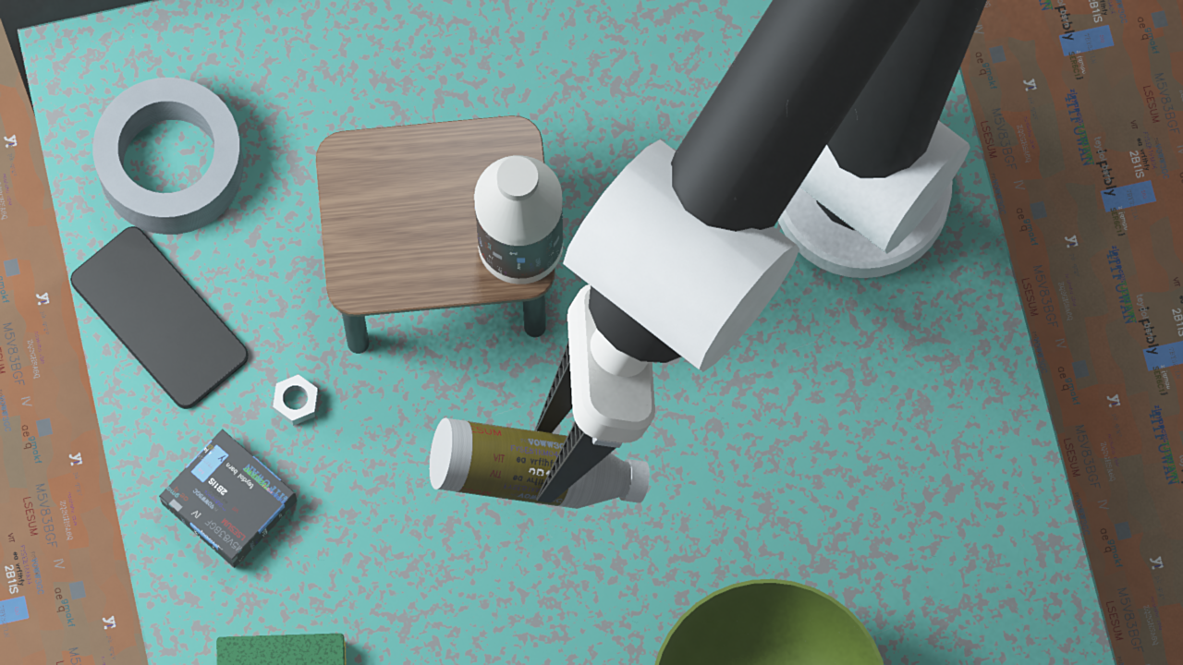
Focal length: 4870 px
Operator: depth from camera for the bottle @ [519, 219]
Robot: 357 centimetres
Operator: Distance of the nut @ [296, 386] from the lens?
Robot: 380 centimetres
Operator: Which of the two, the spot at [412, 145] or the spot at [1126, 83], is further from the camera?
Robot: the spot at [1126, 83]
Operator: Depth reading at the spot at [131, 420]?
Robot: 380 centimetres
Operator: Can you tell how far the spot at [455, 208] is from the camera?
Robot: 371 centimetres
